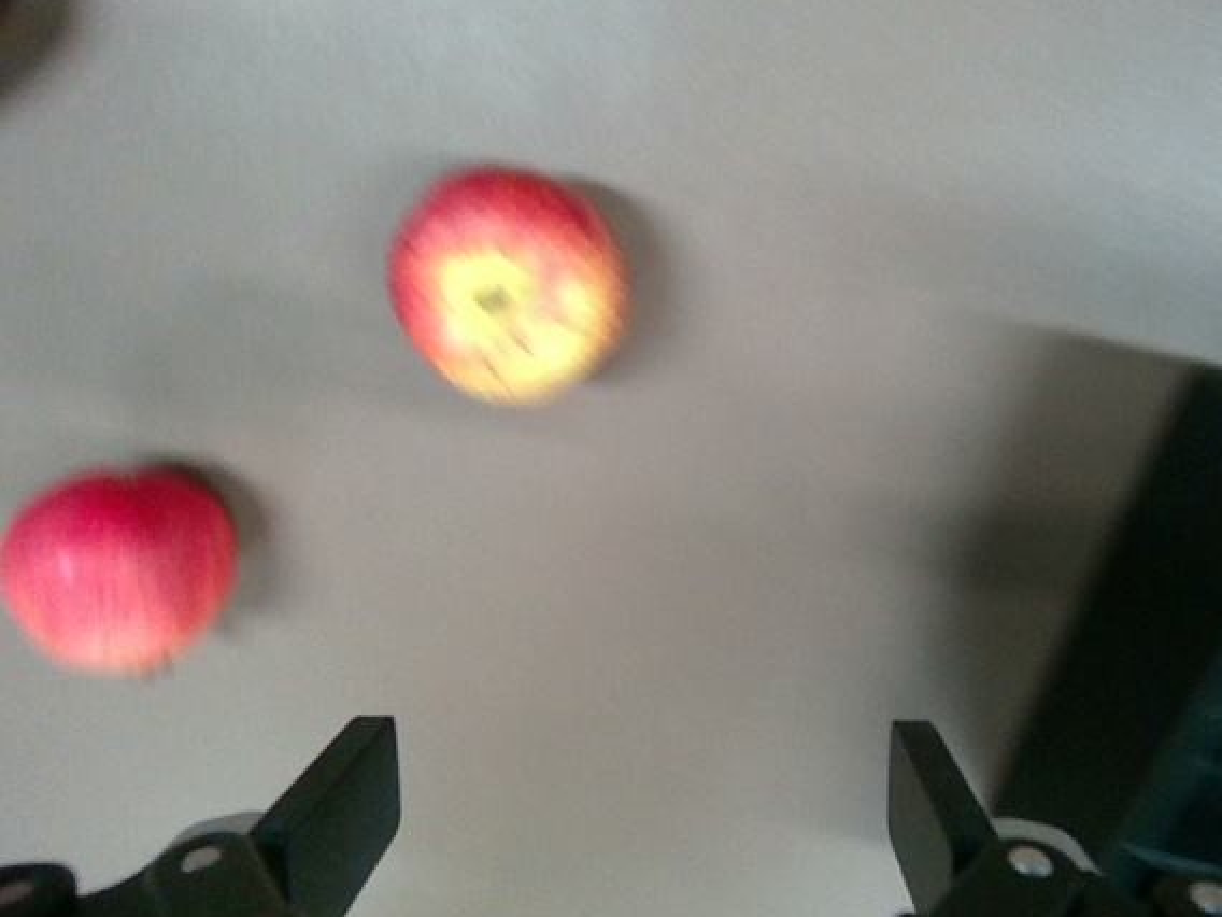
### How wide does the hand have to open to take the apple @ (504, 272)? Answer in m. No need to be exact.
approximately 0.07m

